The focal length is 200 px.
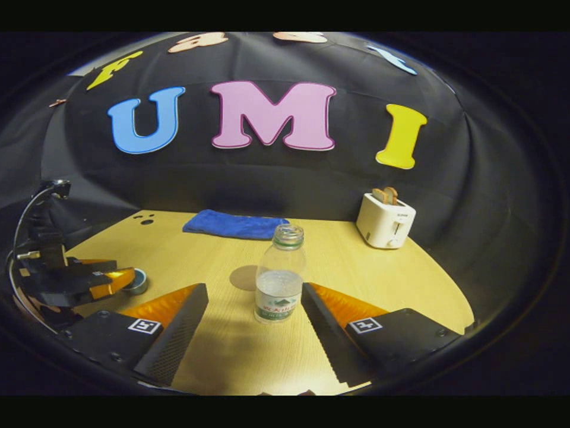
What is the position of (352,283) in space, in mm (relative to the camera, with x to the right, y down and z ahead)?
(162, 174, 406)

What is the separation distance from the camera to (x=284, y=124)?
577 mm

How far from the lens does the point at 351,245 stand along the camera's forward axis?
0.59 m

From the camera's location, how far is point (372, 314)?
0.303ft

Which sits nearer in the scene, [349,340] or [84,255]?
[349,340]

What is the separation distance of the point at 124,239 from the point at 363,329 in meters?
0.77

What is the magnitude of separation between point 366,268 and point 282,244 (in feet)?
1.16

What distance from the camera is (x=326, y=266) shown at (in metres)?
0.47

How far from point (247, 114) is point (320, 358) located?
28.51 inches

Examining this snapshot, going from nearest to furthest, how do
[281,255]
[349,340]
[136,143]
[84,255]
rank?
[349,340], [281,255], [84,255], [136,143]

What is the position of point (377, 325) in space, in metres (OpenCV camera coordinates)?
(0.049, 0.059, 0.073)

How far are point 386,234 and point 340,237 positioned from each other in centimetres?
15.8

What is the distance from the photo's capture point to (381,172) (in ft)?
2.13

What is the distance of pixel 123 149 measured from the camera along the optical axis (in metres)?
0.56

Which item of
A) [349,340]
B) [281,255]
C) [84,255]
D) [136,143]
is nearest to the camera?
[349,340]

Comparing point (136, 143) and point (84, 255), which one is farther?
point (136, 143)

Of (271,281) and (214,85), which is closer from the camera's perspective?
(271,281)

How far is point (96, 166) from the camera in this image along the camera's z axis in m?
0.52

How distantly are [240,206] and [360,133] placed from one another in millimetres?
535

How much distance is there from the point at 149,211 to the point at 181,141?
412mm

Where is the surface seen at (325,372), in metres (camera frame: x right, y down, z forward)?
(0.077, 0.257, 0.191)

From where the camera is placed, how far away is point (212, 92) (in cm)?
51.1

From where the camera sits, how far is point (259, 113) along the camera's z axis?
0.56m
